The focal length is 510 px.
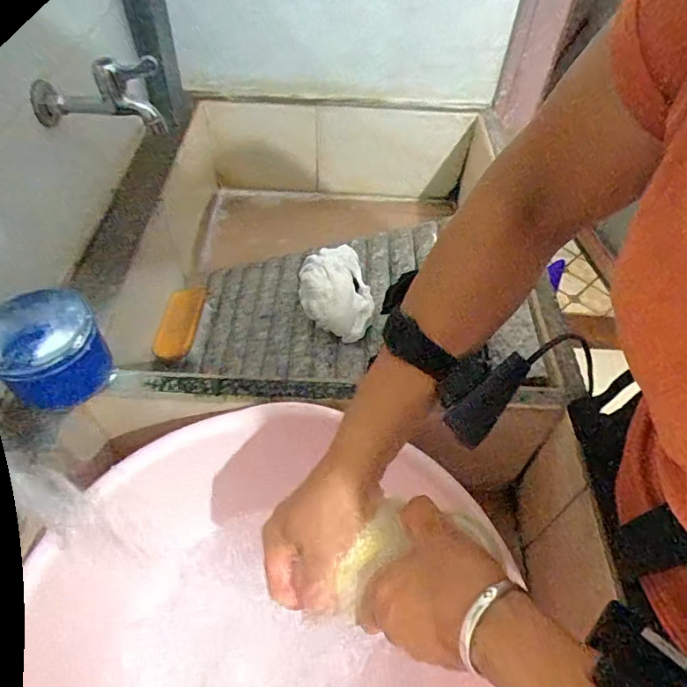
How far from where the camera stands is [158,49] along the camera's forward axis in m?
0.72

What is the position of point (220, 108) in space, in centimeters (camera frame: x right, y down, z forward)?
(-21.0, -40.0, 86.3)

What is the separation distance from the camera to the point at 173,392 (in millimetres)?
516

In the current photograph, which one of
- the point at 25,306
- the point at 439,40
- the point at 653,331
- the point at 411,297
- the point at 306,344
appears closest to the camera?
the point at 653,331

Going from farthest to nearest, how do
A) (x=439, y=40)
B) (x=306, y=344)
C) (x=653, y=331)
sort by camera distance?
(x=439, y=40) → (x=306, y=344) → (x=653, y=331)

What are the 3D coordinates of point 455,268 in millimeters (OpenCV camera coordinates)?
(78, -53, 353)

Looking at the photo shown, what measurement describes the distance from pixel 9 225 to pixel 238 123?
0.47 m

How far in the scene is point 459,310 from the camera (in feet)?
1.19

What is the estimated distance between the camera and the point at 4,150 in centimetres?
50.9

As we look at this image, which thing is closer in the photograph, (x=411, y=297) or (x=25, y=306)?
(x=411, y=297)

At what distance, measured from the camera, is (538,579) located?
21.92 inches

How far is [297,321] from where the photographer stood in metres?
0.70

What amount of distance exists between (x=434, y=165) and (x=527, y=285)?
709 millimetres

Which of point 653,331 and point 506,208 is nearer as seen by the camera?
point 653,331

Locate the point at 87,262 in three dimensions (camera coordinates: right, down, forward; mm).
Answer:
(-322, -101, 637)

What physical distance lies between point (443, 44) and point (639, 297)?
80.4 cm

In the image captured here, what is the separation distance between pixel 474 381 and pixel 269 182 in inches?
30.03

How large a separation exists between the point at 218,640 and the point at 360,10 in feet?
2.87

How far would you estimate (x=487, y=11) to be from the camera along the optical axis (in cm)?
84.1

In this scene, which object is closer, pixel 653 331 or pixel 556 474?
pixel 653 331

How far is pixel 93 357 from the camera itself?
0.51 meters

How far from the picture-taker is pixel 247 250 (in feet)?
3.05

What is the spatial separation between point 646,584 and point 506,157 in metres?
0.27
